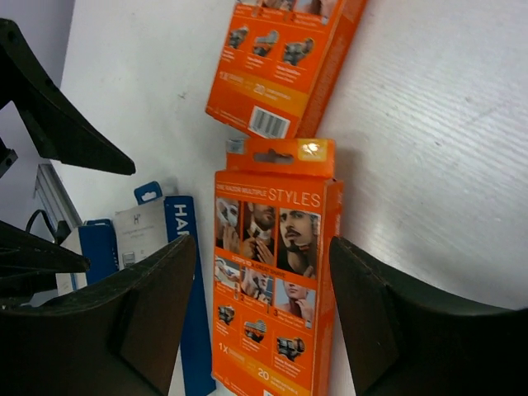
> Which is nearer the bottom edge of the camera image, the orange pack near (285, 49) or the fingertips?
the fingertips
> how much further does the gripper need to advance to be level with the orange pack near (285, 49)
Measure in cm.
13.3
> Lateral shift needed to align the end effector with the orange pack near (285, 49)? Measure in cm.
right: 1.8
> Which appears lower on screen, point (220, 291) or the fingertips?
point (220, 291)
